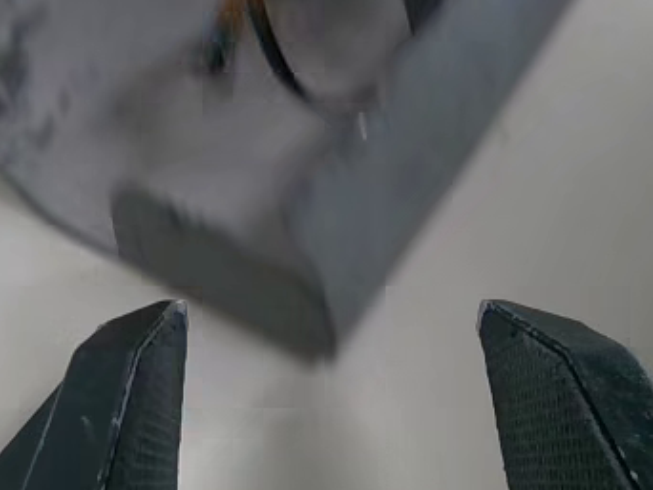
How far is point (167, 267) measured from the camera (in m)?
0.15

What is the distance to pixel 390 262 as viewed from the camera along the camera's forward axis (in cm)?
14.1

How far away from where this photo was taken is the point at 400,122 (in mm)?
143

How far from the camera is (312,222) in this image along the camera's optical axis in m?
0.12

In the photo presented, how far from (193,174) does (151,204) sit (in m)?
0.03

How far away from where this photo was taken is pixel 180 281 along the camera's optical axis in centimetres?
14.9

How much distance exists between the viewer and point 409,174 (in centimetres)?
14.4

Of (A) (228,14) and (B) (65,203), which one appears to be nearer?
(B) (65,203)

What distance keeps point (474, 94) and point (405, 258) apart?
38 millimetres

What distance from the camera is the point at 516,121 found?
178 mm

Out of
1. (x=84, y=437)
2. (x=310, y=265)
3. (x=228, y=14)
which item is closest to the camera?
(x=84, y=437)

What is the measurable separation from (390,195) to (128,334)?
0.225 feet

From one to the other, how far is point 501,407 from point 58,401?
6.2 cm

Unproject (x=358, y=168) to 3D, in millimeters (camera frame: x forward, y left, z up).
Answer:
(133, -5, 13)

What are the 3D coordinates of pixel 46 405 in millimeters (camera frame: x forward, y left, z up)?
(70, 27, -15)

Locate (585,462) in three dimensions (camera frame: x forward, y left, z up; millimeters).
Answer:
(72, -24, -20)

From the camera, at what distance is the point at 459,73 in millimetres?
157

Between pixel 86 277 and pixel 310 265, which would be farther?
pixel 86 277

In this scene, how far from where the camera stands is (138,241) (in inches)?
5.83

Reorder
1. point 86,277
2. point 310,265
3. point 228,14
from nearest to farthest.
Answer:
point 310,265 → point 86,277 → point 228,14

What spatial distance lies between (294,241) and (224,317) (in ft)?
0.11

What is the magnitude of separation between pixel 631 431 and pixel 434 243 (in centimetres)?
9.1
